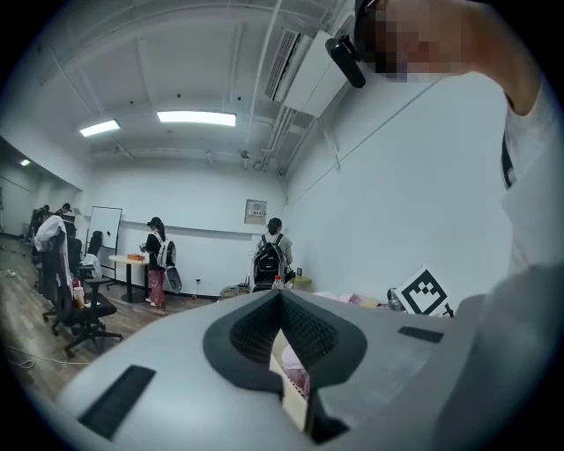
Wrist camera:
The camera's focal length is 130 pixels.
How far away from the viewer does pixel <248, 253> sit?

111.3in.

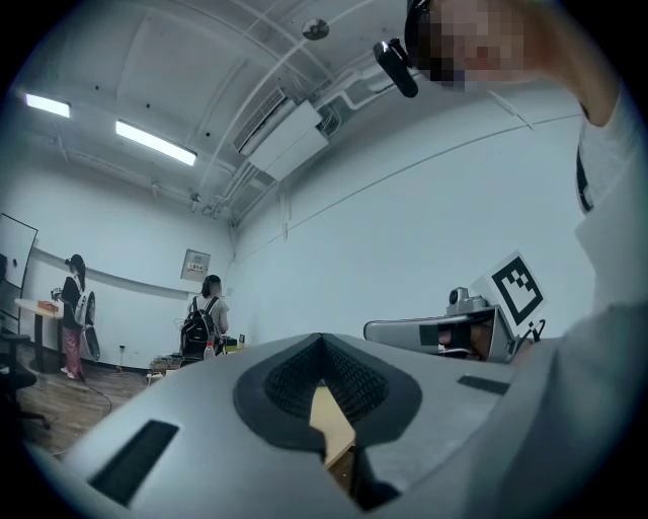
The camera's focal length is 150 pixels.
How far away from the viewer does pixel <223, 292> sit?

103.8in.

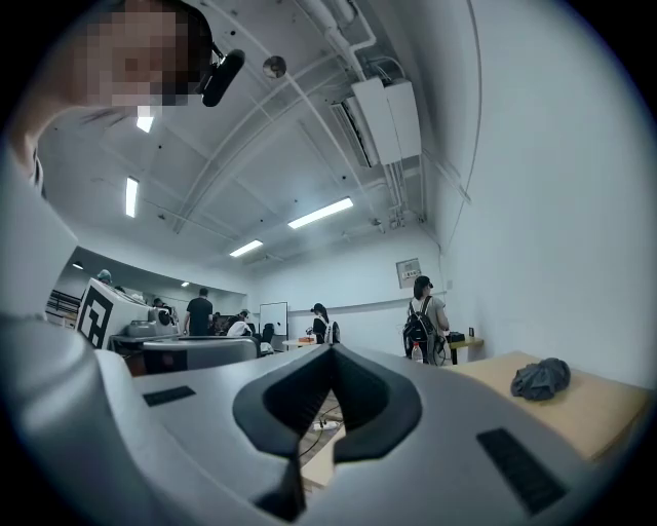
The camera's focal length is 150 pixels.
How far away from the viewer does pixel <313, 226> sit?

142.2in.

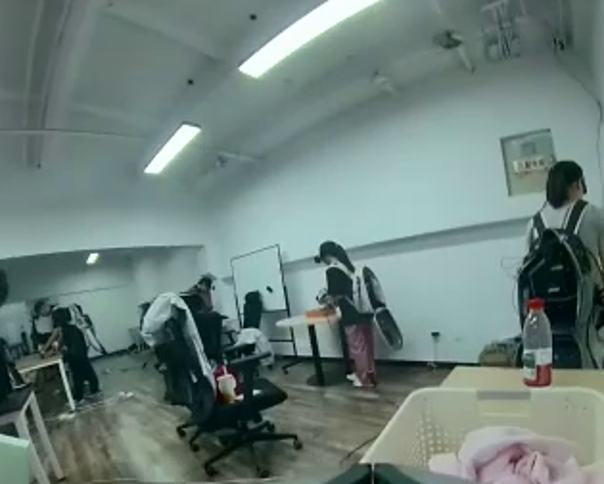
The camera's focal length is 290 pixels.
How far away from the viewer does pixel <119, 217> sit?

179.4in.

